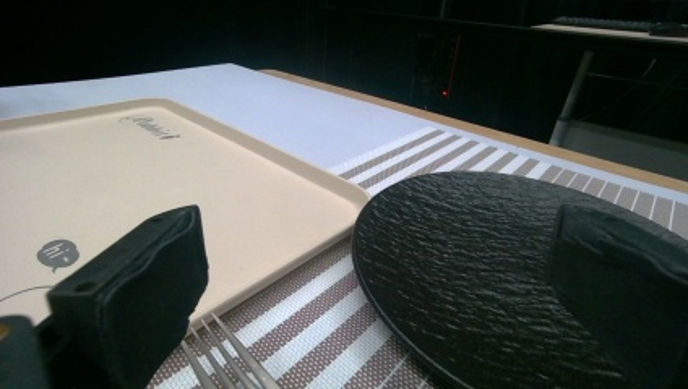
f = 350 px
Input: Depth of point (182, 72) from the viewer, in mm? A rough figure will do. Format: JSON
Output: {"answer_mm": 643}
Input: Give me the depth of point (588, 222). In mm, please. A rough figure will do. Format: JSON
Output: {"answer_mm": 70}
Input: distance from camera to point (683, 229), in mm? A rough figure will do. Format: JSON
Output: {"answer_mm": 272}
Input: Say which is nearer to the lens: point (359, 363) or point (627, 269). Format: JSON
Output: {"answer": "point (627, 269)"}
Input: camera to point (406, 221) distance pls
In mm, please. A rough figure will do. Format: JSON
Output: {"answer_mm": 237}
